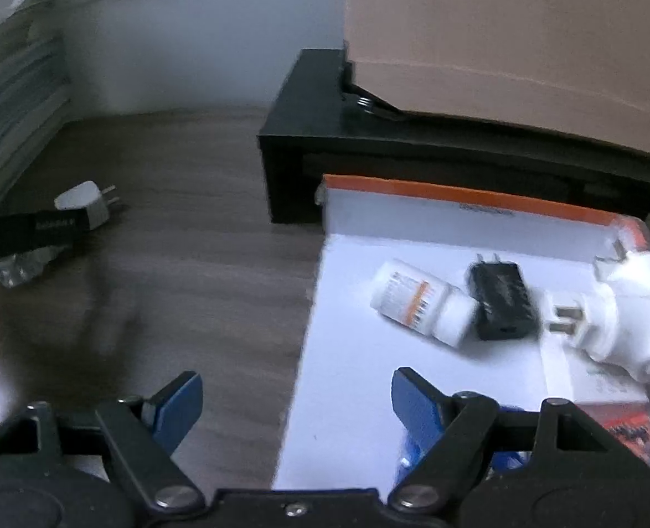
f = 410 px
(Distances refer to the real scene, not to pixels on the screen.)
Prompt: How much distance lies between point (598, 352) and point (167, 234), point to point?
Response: 29.7 cm

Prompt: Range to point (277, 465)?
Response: 18.5 cm

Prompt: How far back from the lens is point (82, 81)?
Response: 44.4 cm

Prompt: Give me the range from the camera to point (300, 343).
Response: 23.5 cm

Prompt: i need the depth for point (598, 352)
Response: 16.8 cm

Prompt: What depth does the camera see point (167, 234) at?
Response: 30.2 cm

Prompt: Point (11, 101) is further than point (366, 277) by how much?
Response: 7.4 cm

